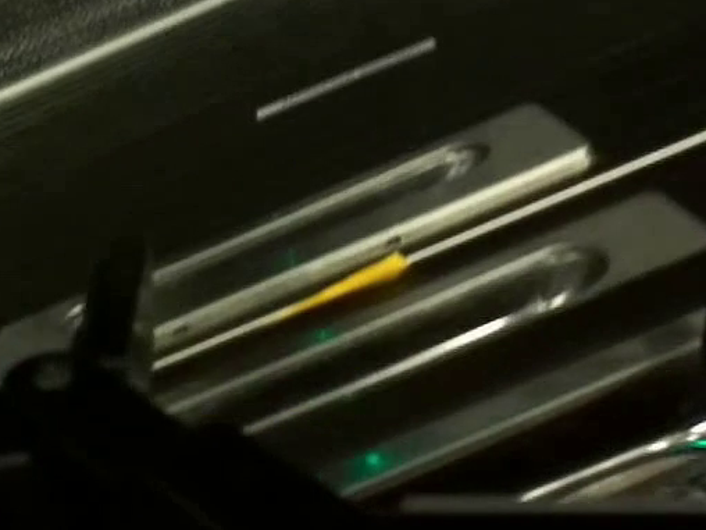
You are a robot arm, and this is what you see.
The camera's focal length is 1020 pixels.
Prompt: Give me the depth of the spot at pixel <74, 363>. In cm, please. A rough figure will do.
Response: About 11 centimetres from the camera.

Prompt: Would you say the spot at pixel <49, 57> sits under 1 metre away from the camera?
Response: yes

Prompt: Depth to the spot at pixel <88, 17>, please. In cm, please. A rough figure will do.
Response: About 79 centimetres from the camera.

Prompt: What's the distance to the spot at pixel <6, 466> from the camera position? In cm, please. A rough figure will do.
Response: 11 centimetres or so.

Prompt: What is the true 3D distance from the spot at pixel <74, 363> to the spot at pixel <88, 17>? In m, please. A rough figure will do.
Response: Around 0.73 metres, point to point.

